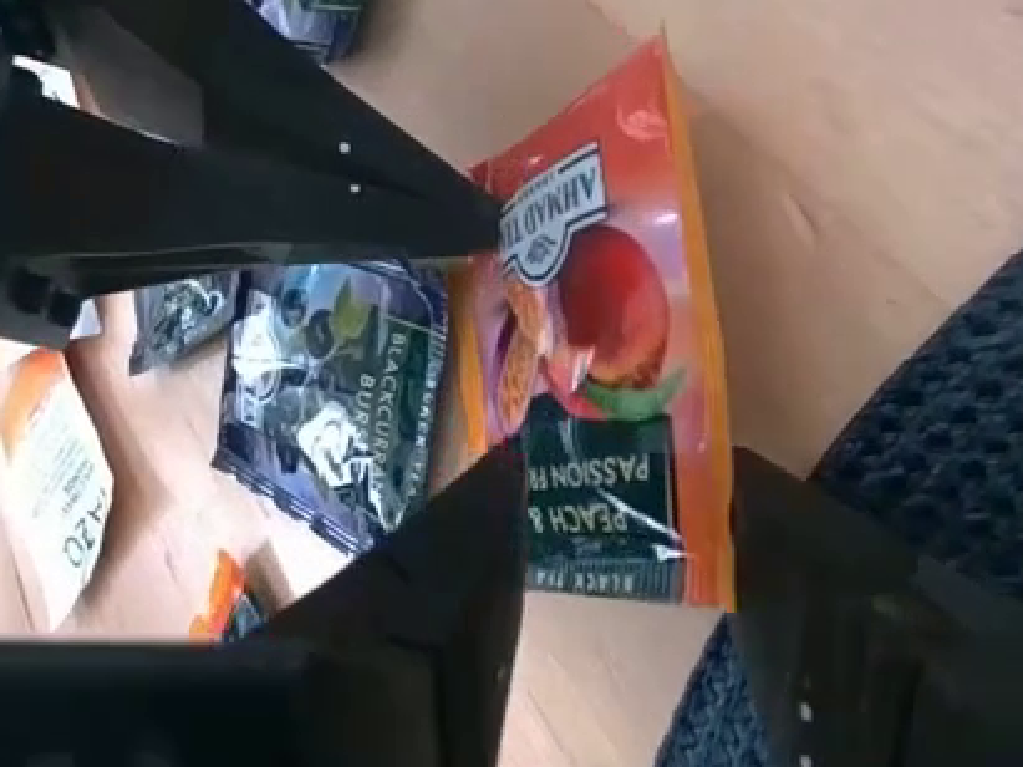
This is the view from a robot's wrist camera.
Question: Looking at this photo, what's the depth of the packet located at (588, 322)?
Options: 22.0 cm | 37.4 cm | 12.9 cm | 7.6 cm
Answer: 12.9 cm

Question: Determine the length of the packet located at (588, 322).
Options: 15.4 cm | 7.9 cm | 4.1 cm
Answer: 7.9 cm

